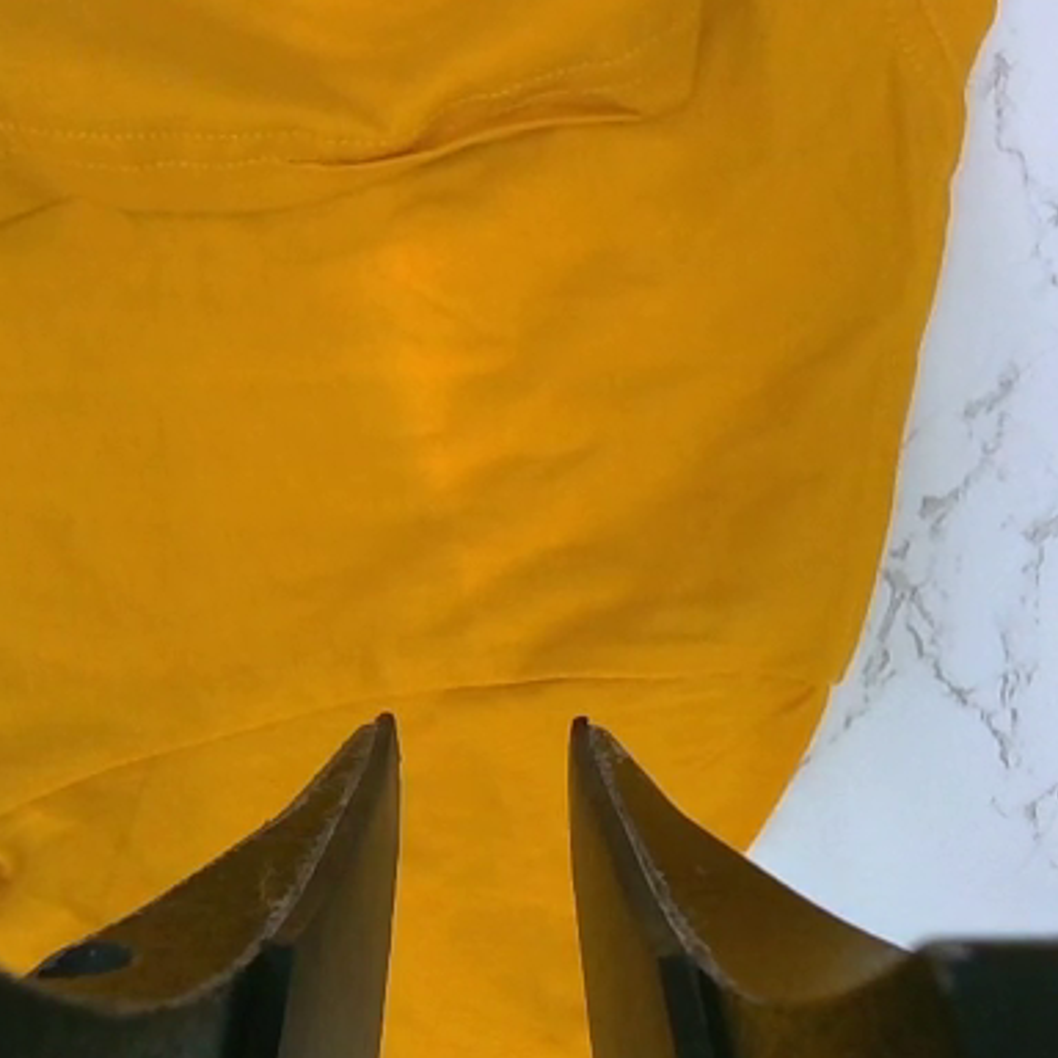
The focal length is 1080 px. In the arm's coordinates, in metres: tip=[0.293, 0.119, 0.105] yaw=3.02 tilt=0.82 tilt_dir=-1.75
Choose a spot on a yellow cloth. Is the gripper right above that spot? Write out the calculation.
Yellow cloth: pixel (180, 356)
Spot straight below the gripper: (459, 676)
Offset right in the image ~ -0.060 m
Offset up in the image ~ 0.070 m
Image right, in the arm's axes = (cos(yaw), sin(yaw)) = (cos(3.02), sin(3.02)) = (-0.993, 0.121)
Image up, in the arm's axes = (-sin(yaw), cos(yaw)) = (-0.121, -0.993)
Move = offset right * image right + offset up * image up = -0.060 * (-0.993, 0.121) + 0.070 * (-0.121, -0.993) = (0.051, -0.077) m
Target = tip + move = (0.293, 0.119) + (0.051, -0.077) = (0.344, 0.042) m
Length of the move = sqrt(0.051**2 + (-0.077)**2) = 0.092 m
Lined up (within 0.02 m)? 0.092 >= 0.02, so no
